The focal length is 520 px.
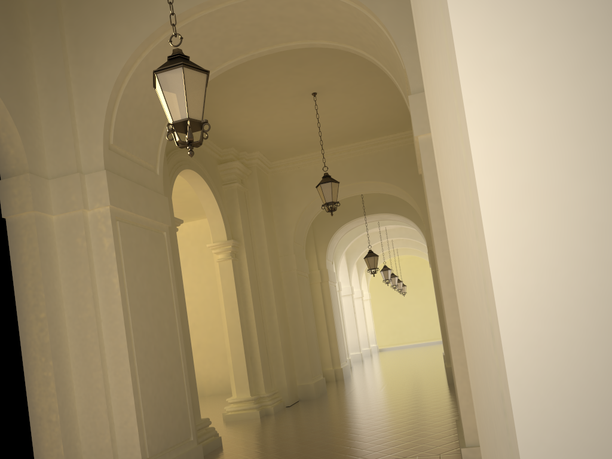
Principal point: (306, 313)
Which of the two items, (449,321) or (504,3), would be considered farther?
(449,321)

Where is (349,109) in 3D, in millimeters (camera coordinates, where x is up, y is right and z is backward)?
(4545, 966, -11664)

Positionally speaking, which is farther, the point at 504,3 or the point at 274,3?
the point at 274,3

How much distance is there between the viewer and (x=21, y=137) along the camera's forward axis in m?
5.92

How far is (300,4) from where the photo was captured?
19.8 feet

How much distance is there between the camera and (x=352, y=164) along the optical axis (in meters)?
14.1

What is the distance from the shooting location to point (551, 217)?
0.85 metres

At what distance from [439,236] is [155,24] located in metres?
4.09

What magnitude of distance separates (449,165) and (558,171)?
2.11ft

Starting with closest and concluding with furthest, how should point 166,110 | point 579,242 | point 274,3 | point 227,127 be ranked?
point 579,242 < point 166,110 < point 274,3 < point 227,127

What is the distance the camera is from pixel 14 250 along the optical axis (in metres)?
6.01

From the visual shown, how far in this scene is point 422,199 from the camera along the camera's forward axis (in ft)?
44.7

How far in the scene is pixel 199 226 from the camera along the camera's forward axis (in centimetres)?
2002

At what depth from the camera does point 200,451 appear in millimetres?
7354

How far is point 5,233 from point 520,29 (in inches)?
252

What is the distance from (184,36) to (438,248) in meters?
4.05

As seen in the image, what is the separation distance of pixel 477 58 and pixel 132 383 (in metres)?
5.84

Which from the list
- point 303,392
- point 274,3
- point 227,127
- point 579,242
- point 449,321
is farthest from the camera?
point 303,392

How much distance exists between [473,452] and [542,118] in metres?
4.75

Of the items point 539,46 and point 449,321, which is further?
point 449,321

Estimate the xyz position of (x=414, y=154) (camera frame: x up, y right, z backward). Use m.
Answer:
(4.14, 2.83, -13.68)

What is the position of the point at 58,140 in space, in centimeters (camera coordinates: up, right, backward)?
(206, -295, -623)

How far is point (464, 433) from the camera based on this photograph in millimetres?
5188
